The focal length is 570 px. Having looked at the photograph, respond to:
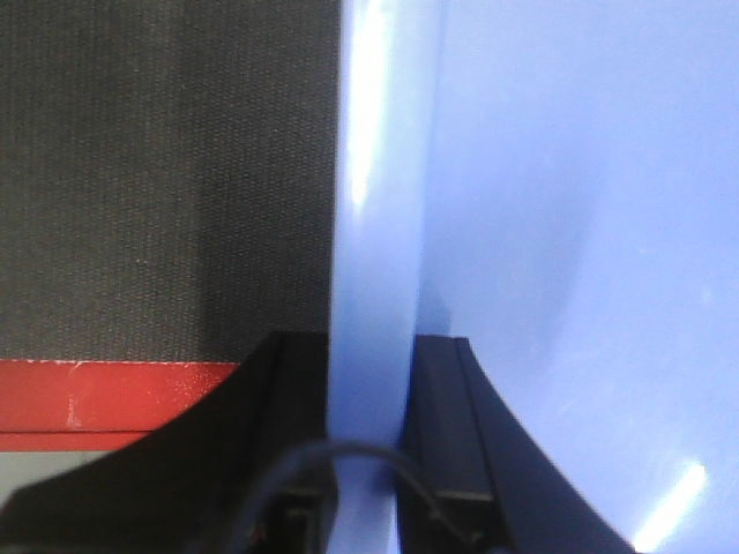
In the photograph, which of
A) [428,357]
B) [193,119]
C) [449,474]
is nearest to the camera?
[449,474]

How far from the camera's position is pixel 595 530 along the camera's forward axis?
0.061m

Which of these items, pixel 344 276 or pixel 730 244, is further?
pixel 730 244

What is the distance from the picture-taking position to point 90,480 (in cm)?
6.2

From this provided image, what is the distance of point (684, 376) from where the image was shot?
149 mm

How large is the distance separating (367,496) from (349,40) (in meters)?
0.067

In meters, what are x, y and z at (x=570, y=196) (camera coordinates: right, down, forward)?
(0.049, -0.013, 0.130)

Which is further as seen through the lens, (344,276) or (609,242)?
(609,242)

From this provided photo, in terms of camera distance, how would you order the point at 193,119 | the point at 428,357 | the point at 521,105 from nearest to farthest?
the point at 428,357
the point at 521,105
the point at 193,119

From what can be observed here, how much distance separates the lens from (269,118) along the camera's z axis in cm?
18.5

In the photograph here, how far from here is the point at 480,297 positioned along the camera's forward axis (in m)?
0.135

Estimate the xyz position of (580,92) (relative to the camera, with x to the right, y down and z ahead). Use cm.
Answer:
(4.8, -3.4, 12.2)

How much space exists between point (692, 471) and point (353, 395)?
0.121m

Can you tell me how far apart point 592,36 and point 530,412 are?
90 millimetres

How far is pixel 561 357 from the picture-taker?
14.1cm

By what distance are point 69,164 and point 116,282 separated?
0.140ft

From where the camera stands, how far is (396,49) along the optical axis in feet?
0.239

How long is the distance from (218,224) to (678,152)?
5.51 inches

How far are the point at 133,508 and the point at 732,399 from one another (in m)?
0.152

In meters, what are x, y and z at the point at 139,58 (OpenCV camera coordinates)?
(-0.071, -0.064, 0.190)

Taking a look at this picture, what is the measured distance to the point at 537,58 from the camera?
0.120 m

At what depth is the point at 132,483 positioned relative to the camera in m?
0.062
